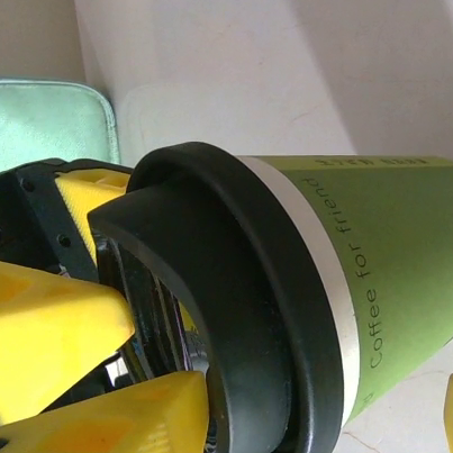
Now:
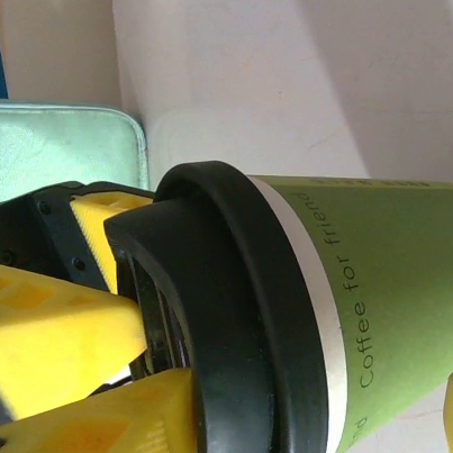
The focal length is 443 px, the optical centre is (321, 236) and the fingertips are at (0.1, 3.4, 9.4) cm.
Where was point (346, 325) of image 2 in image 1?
[360, 312]
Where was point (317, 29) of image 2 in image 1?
out of view
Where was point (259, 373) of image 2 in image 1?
[277, 365]
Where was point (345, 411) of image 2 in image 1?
[356, 391]
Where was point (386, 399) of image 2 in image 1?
[390, 375]
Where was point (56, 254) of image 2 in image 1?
[41, 230]
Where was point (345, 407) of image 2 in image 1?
[357, 387]
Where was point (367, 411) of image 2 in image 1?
[373, 388]
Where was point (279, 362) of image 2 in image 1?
[300, 355]
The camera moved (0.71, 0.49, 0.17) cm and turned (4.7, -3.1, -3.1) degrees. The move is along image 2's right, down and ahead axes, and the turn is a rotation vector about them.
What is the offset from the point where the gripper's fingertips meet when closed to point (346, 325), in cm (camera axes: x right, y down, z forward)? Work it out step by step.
In image 1: (360, 312)
Lens distortion: small
Corrected for the turn = (360, 312) rotated by (-4.7, 3.1, 3.1) degrees = (380, 353)
Disparity in x = 380 - 346 = 34 px
Pixels from centre = 380 - 321 = 59 px
Depth = (focal length * move right - pixels from centre * move ahead) / disparity = (443 * 0.71 - 59 * 0.17) / 34 = (314.53 - 10.03) / 34 = 304.5 / 34 = 9.0 cm
Right of the camera = (x - centre x) * depth / focal length = (346 - 321) * 9.0 / 443 = 0.5 cm
Down from the camera = (y - centre y) * depth / focal length = (325 - 236) * 9.0 / 443 = 1.8 cm
Offset = (right, down, depth) - fingertips = (0.5, 1.8, 9.0) - (0.1, 3.4, 9.4) = (0.4, -1.6, -0.4) cm
Between the fingers? maybe
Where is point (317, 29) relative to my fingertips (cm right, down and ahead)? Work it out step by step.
In image 1: out of view, so can't triangulate
Depth ~ 23.1 cm
Right of the camera = (x - centre x) * depth / focal length = (317 - 321) * 23.1 / 443 = -0.2 cm
Down from the camera = (y - centre y) * depth / focal length = (29 - 236) * 23.1 / 443 = -10.8 cm
Offset = (right, down, depth) - fingertips = (-0.2, -10.8, 23.1) - (0.1, 3.4, 9.4) = (-0.3, -14.2, 13.7) cm
Between the fingers? no
